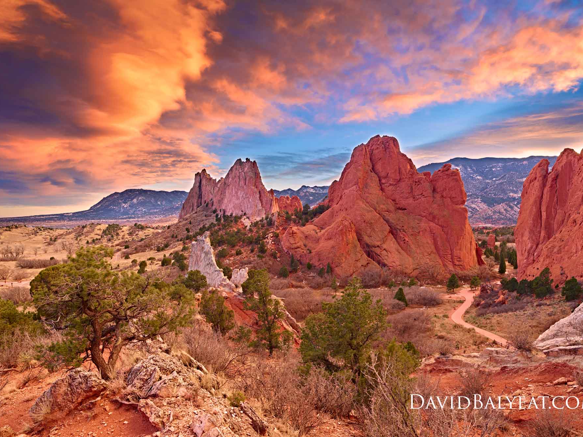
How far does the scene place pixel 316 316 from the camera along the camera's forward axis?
12.5 m

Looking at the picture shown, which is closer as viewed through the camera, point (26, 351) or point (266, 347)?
point (26, 351)

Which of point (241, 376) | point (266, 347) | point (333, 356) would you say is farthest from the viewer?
point (266, 347)

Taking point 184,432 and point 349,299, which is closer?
point 184,432

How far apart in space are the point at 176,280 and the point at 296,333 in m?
14.7

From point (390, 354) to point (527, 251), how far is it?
3956 centimetres

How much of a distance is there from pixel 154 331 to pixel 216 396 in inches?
124

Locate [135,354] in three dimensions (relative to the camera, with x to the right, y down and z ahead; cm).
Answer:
(-477, 421, 883)

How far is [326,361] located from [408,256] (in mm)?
46476

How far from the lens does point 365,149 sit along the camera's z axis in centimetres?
6218

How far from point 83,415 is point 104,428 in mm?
788

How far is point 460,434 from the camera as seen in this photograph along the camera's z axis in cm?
401

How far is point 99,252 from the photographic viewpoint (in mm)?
7841

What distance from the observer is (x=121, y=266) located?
191ft

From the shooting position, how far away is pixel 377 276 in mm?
47634

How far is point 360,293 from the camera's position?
11.9m

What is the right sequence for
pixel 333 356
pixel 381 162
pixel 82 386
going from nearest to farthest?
pixel 82 386
pixel 333 356
pixel 381 162

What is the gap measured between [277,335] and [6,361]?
1179cm

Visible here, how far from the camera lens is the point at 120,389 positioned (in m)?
6.21

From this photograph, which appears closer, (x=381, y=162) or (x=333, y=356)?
(x=333, y=356)

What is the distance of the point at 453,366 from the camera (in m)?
15.9

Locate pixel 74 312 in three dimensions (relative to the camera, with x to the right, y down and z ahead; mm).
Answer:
(-5418, 2363, 7269)

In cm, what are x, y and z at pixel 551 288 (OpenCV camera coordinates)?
(2772, 747, 2815)
